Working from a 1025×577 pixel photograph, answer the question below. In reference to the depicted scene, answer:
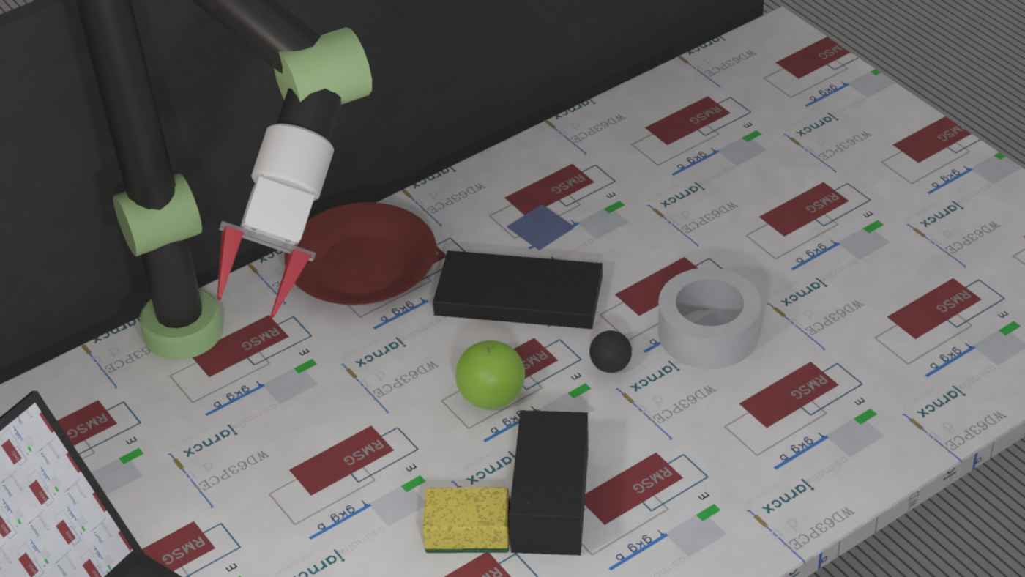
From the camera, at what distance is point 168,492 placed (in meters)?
2.045

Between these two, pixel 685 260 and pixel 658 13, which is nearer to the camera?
pixel 685 260

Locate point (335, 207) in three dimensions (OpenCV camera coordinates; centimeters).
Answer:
(-21.4, -9.8, 233.5)

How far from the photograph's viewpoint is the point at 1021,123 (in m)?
3.710

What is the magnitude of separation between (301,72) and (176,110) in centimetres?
37.3

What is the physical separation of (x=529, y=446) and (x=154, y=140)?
50.6 centimetres

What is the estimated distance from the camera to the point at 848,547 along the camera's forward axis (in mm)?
1984

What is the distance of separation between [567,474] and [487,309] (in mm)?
307

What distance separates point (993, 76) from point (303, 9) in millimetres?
2013

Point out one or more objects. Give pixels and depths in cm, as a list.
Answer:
- ball (610,351): 211.4 cm
- box (549,482): 195.2 cm

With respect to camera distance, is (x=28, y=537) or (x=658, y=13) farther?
(x=658, y=13)

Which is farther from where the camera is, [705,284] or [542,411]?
[705,284]

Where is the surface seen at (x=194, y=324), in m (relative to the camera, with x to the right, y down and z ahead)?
(-0.360, 0.040, 2.180)

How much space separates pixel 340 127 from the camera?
2338mm

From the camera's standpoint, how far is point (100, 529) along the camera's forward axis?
193.9 cm

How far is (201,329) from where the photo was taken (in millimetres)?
2173

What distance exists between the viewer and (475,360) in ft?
6.805

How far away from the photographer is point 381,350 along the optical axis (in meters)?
2.187
